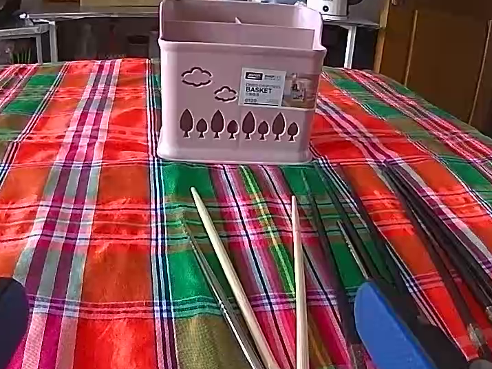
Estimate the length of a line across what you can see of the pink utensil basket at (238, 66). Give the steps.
Real span ≈ 13.7 cm
Edges: (161, 79), (317, 84)
Span in the image = √((317 - 161)² + (84 - 79)²) = 156 px
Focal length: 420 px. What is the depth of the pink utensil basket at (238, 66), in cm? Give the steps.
Distance = focal length · real span / span in the image = 420 · 13.7 / 156 = 36.9 cm
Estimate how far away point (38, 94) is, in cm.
54.4
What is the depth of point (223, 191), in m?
0.340
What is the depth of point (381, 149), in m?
0.423
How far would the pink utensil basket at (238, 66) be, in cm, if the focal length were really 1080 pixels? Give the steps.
Distance = focal length · real span / span in the image = 1080 · 13.7 / 156 = 94.8 cm
